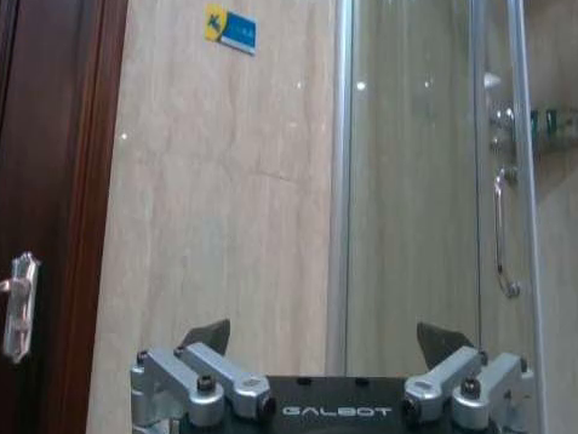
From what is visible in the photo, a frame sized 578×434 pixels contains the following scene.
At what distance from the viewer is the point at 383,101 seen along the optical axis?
100.3cm

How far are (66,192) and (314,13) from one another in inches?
25.88

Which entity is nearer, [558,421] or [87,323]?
[87,323]

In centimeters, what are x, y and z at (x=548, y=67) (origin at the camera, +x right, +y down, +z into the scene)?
(94.5, -40.9, 136.9)

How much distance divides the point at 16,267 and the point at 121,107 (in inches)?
11.77

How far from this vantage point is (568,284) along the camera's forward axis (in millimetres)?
1257

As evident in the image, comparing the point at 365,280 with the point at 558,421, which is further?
the point at 558,421

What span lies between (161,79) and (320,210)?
1.393ft

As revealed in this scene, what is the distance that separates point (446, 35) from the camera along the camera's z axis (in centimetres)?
77.1

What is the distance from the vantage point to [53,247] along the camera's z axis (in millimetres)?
786

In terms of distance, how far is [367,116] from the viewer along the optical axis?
3.311 feet

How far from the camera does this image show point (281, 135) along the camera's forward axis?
93.8 centimetres

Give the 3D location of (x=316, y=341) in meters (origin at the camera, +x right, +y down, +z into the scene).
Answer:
(0.068, 0.220, 0.937)

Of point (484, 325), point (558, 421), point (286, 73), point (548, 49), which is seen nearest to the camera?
point (484, 325)

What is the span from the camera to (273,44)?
0.95m

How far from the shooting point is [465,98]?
0.70 m

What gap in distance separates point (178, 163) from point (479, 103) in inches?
23.17

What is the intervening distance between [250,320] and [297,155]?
0.31m

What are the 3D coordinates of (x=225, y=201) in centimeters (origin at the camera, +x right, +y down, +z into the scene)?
(-13.6, -2.6, 86.3)

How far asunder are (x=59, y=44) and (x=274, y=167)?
1.602 ft

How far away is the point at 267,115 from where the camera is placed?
3.033ft

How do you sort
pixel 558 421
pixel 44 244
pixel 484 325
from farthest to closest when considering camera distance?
pixel 558 421 → pixel 44 244 → pixel 484 325
